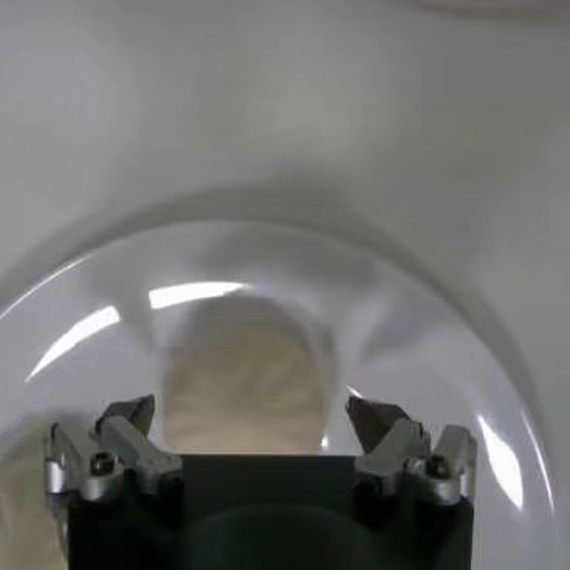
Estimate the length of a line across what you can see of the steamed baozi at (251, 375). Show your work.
Physical span ~ 8.0 cm
Opposite edges: (169, 375), (327, 375)
Apparent span = 327 - 169 = 158 px
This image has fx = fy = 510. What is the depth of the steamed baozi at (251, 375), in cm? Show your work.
Depth = focal length * physical span / apparent span = 510 * 8.0 / 158 = 25.8 cm
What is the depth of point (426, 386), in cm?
25.5
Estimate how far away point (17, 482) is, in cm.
22.1
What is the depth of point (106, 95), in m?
0.268
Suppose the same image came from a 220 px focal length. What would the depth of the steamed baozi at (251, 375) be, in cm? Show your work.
Depth = focal length * physical span / apparent span = 220 * 8.0 / 158 = 11.1 cm
